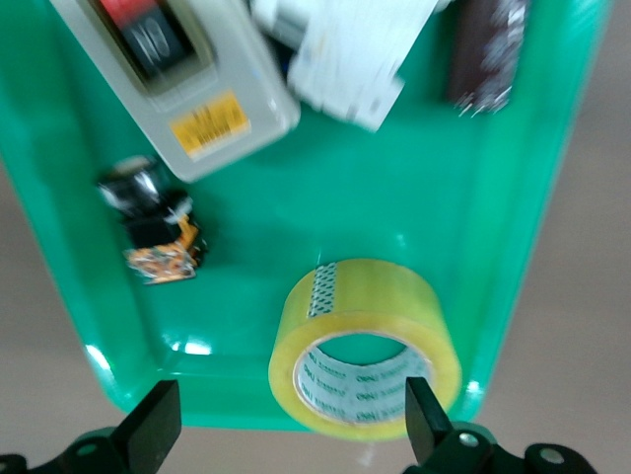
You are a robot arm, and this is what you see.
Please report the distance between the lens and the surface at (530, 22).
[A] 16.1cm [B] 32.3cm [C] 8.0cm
A
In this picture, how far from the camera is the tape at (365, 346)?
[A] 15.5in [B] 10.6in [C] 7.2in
B
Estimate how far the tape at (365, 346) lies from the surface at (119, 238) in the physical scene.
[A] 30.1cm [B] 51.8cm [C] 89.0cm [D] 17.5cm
D
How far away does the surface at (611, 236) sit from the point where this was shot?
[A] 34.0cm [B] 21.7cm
B
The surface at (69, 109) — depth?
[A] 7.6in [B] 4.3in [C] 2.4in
A
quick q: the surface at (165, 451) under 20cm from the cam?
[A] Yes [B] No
A
